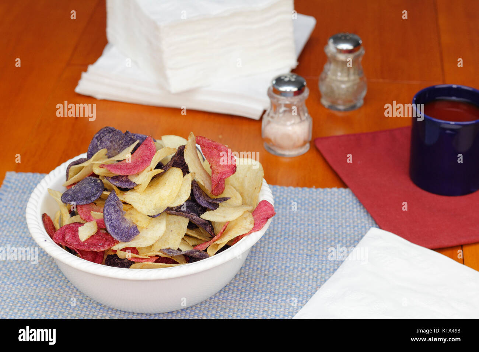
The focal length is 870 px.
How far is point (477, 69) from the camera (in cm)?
108.3
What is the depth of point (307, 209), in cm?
86.2
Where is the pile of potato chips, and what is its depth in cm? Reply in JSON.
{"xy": [155, 201], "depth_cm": 69.9}
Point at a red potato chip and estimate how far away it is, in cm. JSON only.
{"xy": [87, 245], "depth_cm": 69.6}
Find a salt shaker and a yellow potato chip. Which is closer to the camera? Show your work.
Salt shaker: pixel (287, 117), depth ≈ 95.8 cm
Yellow potato chip: pixel (156, 192), depth ≈ 70.3 cm
Compare the depths: 70.3 < 95.8
Answer: yellow potato chip
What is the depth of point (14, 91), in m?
1.059
